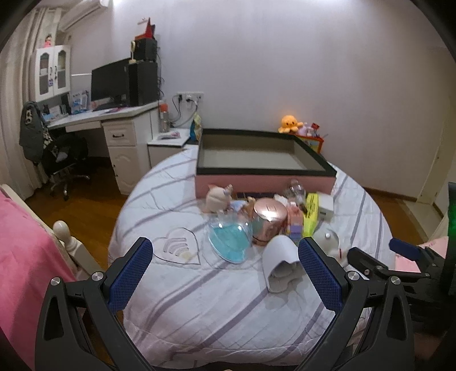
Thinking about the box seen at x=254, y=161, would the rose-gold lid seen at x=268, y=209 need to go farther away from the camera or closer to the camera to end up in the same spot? farther
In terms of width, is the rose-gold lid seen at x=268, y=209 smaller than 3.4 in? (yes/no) yes
